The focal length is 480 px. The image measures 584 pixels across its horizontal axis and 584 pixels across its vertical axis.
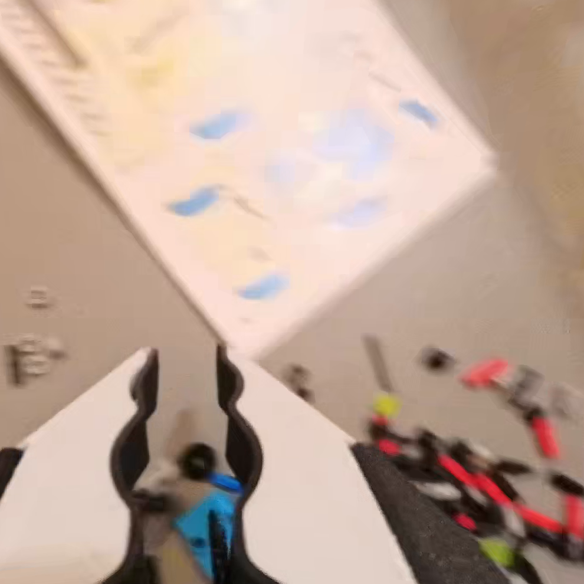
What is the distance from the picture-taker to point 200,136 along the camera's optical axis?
0.207 metres

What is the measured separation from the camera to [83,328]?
0.186 m

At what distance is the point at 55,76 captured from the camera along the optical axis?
193 millimetres

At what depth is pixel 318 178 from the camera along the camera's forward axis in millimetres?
215

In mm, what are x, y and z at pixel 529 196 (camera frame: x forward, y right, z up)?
(233, 92, 33)

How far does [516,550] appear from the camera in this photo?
19.8 centimetres

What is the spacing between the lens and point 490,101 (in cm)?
23.8

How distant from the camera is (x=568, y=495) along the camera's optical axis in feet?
0.681

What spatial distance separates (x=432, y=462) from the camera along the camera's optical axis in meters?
0.196

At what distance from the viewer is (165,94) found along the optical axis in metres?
0.203
